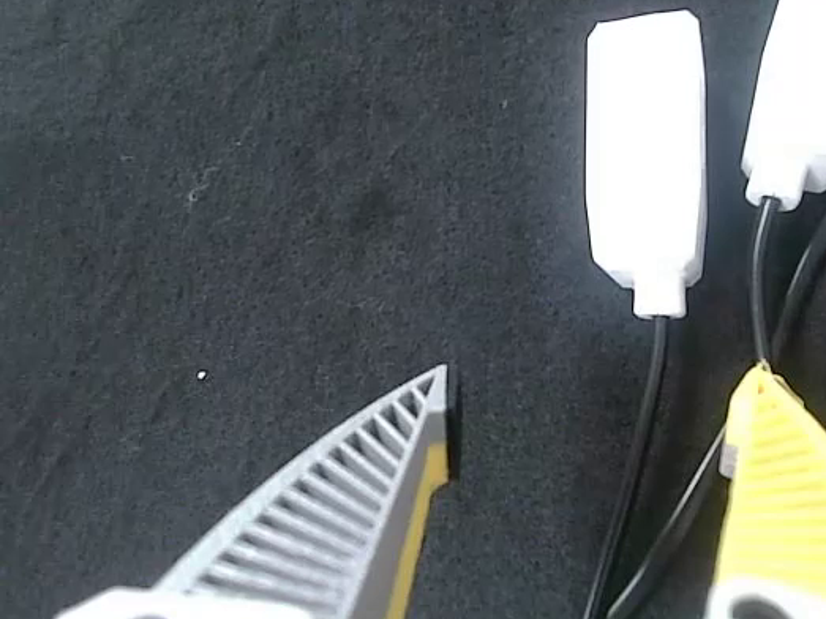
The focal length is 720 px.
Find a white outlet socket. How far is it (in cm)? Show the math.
Position in the image: (646, 157)
Edge pixels: (643, 15), (647, 318)
Span in pixels = √((647 − 643)² + (318 − 15)²) = 303 px
True span ≈ 5.8 cm
Distance = focal length × true span ÷ span in pixels = 720 × 5.8 ÷ 303 = 13.8 cm
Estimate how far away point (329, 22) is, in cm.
20.3
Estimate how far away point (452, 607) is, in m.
0.15
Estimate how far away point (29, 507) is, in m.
0.19
